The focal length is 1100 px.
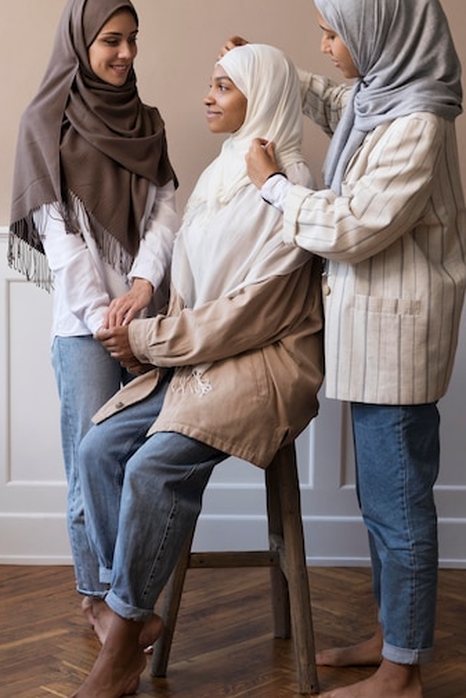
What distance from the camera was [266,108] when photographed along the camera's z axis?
2.33 meters

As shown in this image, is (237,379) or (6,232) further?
(6,232)

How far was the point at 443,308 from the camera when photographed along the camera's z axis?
220 centimetres

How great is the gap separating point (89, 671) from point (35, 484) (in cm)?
88

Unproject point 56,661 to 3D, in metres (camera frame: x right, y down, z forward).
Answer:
(-0.41, 0.72, 2.55)

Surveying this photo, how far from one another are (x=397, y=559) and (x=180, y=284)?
2.43 ft

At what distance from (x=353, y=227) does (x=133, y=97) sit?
83 centimetres

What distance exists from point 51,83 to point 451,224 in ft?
3.35

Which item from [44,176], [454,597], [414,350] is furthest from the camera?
[454,597]

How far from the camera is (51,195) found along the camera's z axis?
256 centimetres

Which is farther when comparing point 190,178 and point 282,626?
point 190,178

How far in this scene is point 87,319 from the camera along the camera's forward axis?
99.3 inches

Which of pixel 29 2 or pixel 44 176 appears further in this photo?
pixel 29 2

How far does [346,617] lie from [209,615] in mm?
355

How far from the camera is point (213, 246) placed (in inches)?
90.8

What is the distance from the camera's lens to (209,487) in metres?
3.28

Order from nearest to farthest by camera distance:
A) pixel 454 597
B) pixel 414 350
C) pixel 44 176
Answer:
pixel 414 350
pixel 44 176
pixel 454 597

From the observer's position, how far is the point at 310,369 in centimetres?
231

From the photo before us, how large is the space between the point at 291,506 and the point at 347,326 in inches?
17.6

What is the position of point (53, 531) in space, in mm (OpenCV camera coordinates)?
(-532, 540, 3289)

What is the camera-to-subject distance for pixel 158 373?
240cm

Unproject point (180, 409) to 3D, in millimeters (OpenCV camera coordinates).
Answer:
(-107, 124, 2253)

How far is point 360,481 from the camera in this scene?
2326 mm
